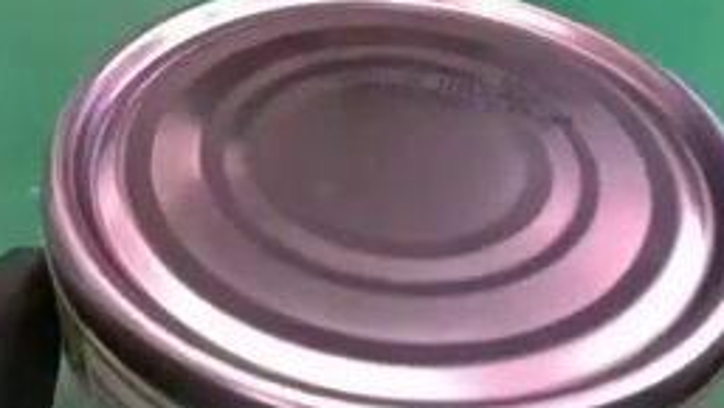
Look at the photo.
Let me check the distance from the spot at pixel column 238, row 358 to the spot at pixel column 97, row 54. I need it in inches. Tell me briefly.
Estimated: 4.8 inches.

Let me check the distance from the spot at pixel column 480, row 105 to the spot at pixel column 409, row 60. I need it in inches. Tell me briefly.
Estimated: 0.4 inches.

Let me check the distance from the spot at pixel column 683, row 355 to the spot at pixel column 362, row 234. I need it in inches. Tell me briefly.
Estimated: 1.3 inches.

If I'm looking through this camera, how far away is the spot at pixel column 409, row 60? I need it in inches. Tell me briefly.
The depth is 4.4 inches.

